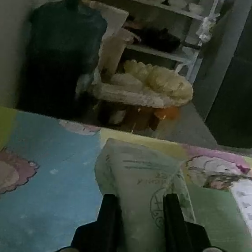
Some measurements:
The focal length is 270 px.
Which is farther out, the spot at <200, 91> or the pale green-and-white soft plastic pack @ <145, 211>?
The spot at <200, 91>
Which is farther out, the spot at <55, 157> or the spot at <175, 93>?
The spot at <175, 93>
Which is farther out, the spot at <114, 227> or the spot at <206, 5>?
The spot at <206, 5>
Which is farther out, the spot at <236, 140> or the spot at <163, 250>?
The spot at <236, 140>
